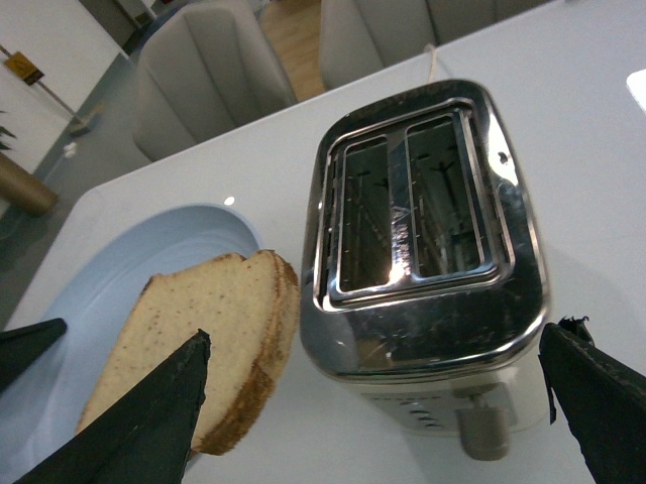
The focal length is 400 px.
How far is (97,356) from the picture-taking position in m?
0.274

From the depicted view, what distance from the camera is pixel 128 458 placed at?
0.220 feet

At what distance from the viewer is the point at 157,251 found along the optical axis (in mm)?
306

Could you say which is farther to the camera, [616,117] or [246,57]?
[246,57]

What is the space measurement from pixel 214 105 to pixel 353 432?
887mm

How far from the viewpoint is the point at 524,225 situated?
0.755ft

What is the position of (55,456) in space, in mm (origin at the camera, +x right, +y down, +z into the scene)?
(-43, 33, 63)

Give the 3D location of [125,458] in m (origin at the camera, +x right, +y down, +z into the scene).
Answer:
(-0.033, 0.035, 0.066)

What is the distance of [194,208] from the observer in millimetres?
281

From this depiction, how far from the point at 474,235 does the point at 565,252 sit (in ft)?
0.717

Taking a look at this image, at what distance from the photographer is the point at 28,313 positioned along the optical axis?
2.618 ft

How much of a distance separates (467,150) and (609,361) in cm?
22.4

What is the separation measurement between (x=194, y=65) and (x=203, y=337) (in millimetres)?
1029

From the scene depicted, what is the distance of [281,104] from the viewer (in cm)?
88.1

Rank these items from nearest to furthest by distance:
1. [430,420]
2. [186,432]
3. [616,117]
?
[186,432]
[430,420]
[616,117]

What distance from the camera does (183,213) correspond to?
28.9 centimetres

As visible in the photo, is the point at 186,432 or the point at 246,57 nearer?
the point at 186,432

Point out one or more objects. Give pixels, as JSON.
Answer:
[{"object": "bread", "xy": [190, 331]}, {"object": "toaster", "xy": [424, 232]}]
